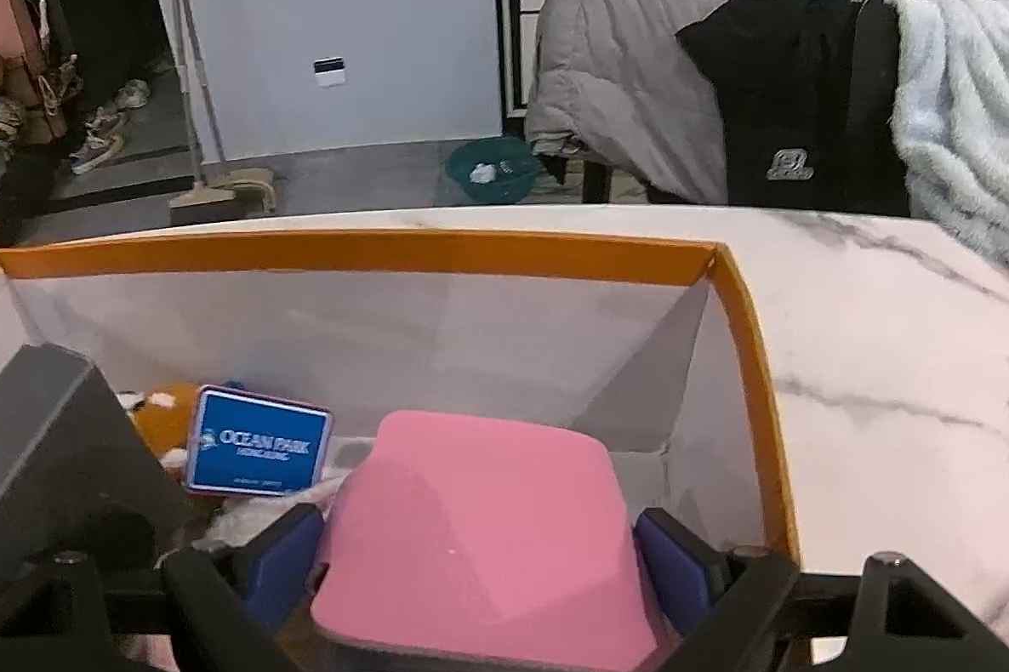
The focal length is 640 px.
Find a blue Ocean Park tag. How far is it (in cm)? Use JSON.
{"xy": [260, 442], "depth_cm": 22.3}
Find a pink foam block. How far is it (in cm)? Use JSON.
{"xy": [485, 531], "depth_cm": 12.9}
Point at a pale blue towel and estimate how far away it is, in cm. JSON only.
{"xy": [1003, 114], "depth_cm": 33.6}
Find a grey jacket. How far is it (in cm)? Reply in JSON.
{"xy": [621, 46], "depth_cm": 65.8}
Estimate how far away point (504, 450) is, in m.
0.14
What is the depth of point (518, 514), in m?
0.13
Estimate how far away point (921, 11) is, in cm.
36.5
